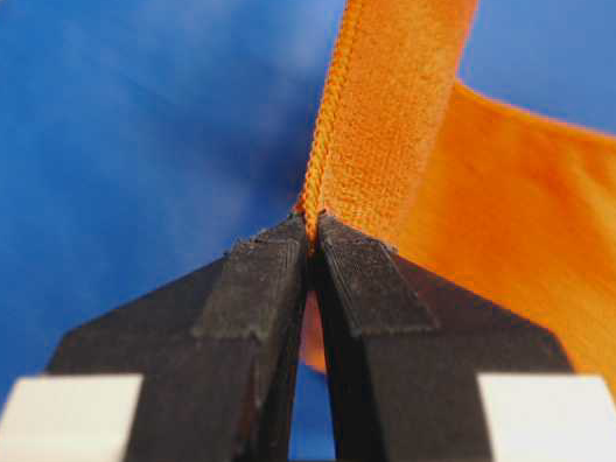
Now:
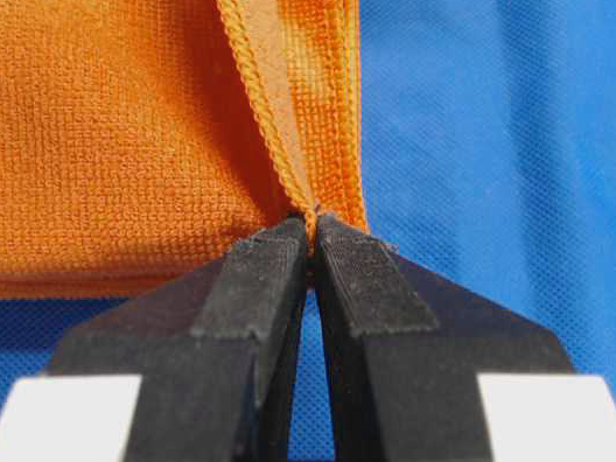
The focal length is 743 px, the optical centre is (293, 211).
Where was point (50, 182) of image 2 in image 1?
out of view
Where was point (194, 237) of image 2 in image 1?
out of view
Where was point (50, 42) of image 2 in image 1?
out of view
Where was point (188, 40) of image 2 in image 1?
out of view
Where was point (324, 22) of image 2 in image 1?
out of view
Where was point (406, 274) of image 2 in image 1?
on the gripper
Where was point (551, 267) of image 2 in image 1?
out of view
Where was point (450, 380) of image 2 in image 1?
on the gripper
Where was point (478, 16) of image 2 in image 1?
out of view
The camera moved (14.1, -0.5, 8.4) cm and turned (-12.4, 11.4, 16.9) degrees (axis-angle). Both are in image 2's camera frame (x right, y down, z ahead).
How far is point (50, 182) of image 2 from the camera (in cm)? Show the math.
In image 1: out of view, so can't triangulate
Depth: about 16.6 cm
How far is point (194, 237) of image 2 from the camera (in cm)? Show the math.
In image 1: out of view, so can't triangulate
Depth: about 15.9 cm
